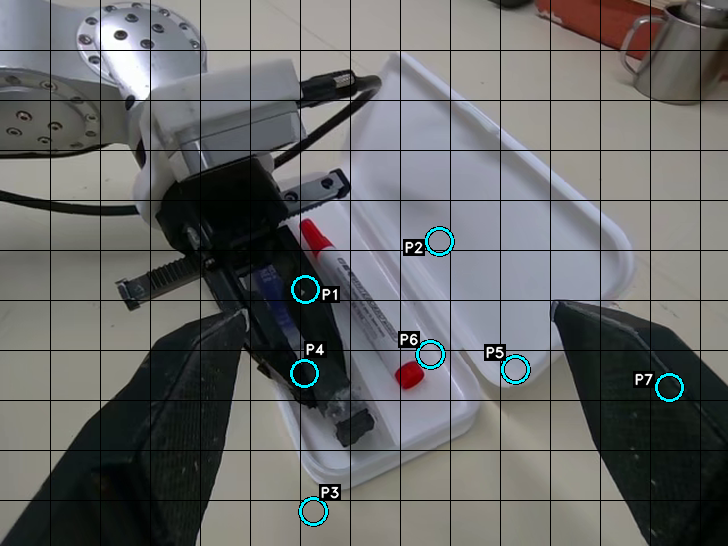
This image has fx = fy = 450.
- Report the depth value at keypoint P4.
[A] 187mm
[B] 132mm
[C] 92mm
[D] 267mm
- A
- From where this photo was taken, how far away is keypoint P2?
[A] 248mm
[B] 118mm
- A
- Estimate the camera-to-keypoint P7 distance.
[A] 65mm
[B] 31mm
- A
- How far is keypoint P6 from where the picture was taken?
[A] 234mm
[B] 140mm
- A
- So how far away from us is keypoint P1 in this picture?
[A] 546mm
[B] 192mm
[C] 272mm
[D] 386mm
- B
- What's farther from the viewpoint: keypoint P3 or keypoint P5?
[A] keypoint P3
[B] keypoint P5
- B
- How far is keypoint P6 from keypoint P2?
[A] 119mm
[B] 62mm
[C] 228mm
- B
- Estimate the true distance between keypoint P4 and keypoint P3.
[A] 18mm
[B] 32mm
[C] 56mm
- C
